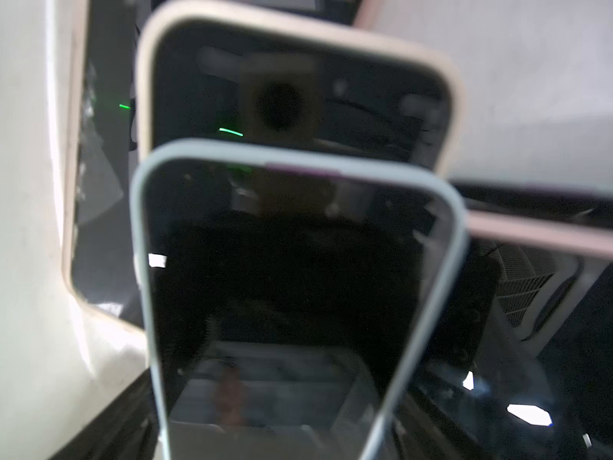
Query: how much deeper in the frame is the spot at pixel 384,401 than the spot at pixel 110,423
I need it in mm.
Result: 23 mm
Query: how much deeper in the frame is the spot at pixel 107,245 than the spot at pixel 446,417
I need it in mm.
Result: 43 mm
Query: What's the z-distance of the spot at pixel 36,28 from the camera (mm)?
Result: 86 mm
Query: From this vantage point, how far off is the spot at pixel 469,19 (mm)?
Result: 81 mm
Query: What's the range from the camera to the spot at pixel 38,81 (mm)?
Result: 92 mm
